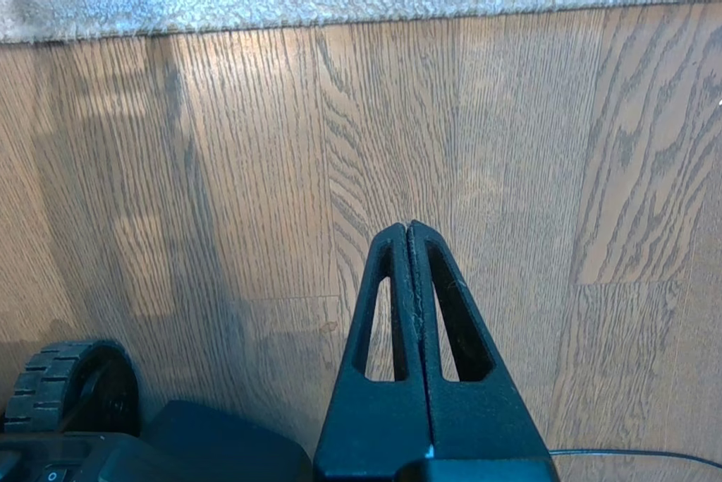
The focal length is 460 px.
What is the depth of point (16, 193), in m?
0.453
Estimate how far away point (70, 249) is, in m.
0.478
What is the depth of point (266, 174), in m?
0.443
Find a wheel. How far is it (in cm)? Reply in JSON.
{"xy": [75, 385], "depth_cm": 43.7}
